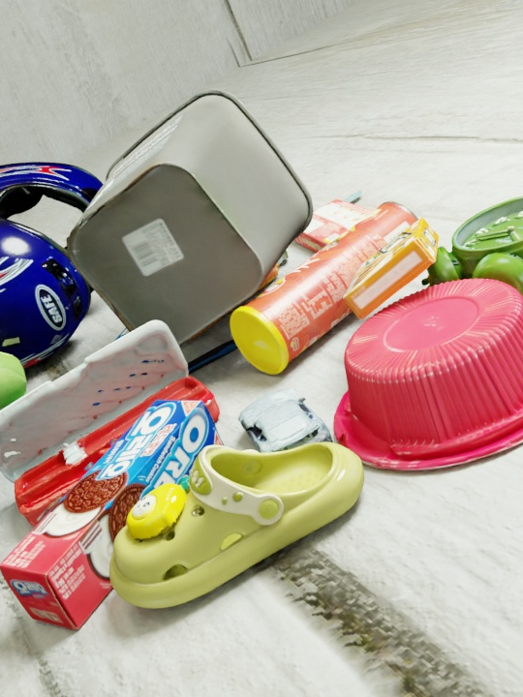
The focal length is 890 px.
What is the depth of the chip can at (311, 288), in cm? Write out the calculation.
Edges: (242, 354), (412, 212)
Physical size parallel to the image plane ≈ 21.6 cm
Apparent size = √((412 - 242)² + (354 - 212)²) = 222 px
Depth = focal length × physical size / apparent size = 890 × 21.6 / 222 = 86.6 cm
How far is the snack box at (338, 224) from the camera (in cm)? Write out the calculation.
Edges: (298, 243), (356, 204)
Physical size parallel to the image plane ≈ 8.5 cm
Apparent size = √((356 - 298)² + (243 - 204)²) = 70 px
Depth = focal length × physical size / apparent size = 890 × 8.5 / 70 = 108.1 cm
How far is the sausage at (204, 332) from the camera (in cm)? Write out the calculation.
Edges: (183, 345), (280, 262)
Physical size parallel to the image plane ≈ 14.8 cm
Apparent size = √((280 - 183)² + (345 - 262)²) = 128 px
Depth = focal length × physical size / apparent size = 890 × 14.8 / 128 = 102.9 cm
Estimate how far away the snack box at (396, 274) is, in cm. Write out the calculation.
Edges: (348, 307), (435, 233)
Physical size parallel to the image plane ≈ 9.7 cm
Apparent size = √((435 - 348)² + (307 - 233)²) = 114 px
Depth = focal length × physical size / apparent size = 890 × 9.7 / 114 = 75.7 cm
